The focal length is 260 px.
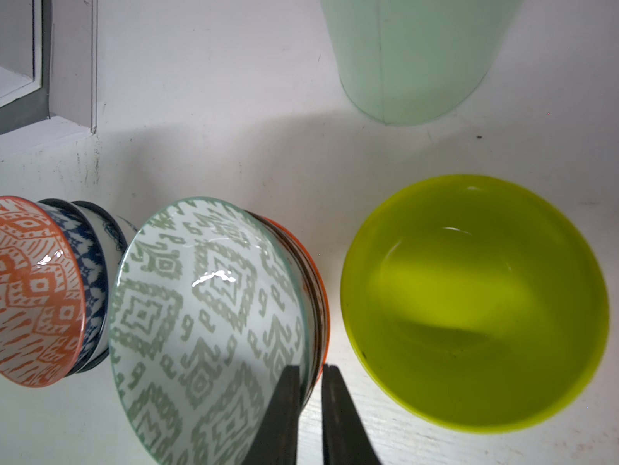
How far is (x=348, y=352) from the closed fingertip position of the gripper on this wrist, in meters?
0.101

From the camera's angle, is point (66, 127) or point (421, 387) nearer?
point (421, 387)

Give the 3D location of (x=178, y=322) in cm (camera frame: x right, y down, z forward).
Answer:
(-7.7, 4.9, 15.1)

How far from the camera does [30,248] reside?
0.650ft

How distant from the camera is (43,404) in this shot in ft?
0.897

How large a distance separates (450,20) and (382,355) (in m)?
0.147

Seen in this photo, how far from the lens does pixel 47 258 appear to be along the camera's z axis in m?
0.205

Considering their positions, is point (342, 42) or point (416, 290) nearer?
point (342, 42)

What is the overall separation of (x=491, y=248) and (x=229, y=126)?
21.5 cm

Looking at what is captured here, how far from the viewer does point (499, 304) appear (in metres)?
0.155

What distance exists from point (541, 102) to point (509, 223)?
87mm

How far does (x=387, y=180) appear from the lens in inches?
7.33

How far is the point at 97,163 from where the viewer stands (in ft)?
0.890

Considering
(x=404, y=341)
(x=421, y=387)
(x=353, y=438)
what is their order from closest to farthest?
(x=353, y=438) < (x=421, y=387) < (x=404, y=341)

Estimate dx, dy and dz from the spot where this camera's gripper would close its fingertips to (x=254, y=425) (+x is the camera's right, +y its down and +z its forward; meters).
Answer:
(-0.027, 0.040, 0.035)

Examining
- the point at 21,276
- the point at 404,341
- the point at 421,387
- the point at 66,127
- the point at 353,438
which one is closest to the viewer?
the point at 353,438

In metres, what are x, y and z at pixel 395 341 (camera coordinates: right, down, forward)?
(0.052, 0.061, 0.157)

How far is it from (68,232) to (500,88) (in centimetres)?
28.4

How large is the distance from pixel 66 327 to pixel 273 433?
0.228m

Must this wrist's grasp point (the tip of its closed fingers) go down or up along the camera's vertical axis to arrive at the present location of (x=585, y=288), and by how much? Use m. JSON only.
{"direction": "up", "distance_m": 0.027}

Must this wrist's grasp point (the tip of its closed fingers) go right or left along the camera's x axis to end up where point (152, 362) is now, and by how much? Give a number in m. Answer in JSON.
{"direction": "left", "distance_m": 0.086}

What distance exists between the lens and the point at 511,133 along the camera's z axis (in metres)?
0.168

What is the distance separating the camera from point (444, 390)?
139mm

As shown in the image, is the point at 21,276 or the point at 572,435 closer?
the point at 572,435

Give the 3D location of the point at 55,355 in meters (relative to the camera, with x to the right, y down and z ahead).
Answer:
(-0.182, 0.081, 0.183)

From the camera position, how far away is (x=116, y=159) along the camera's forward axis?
264mm

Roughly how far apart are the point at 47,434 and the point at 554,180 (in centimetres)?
49.2
